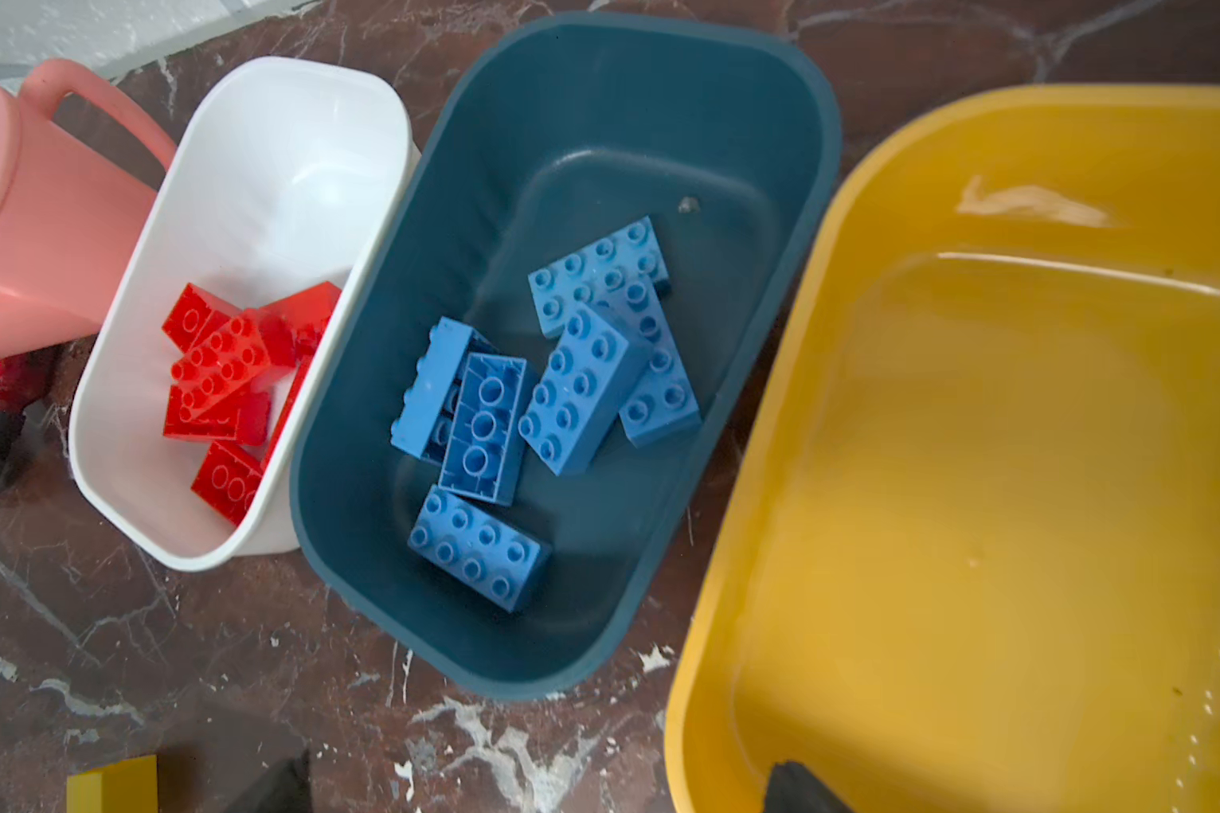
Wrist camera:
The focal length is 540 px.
Operator: Given that the white tub at <297, 154> won't move, must the yellow tub at <1003, 622> go left or right to reach it?
Robot: left
Operator: Which way across the photo must the blue studded rectangular brick at <621, 257> be dragged so that it reaches the white tub at <297, 154>? Answer right or left.
Robot: left
Operator: Tell me: is the white tub at <297, 154> closer to or farther from the camera than the yellow tub at <1003, 622>?
Robot: farther
Operator: The blue lego at <462, 539> is the destination. Which way should the yellow tub at <1003, 622> be pushed: left or right?
Robot: left
Operator: In the frame, which way do you look from the blue studded rectangular brick at <621, 257> to find the yellow tub at <1003, 622>: down or up?
Robot: down
Operator: Is the measured width of the blue lego at <462, 539> below 5 cm? Write 1 for yes and 0 for no.
Robot: 1
Operator: To put the white tub at <297, 154> at the yellow tub at <1003, 622>, which way in the frame must it move? Answer with up or down.
Robot: down
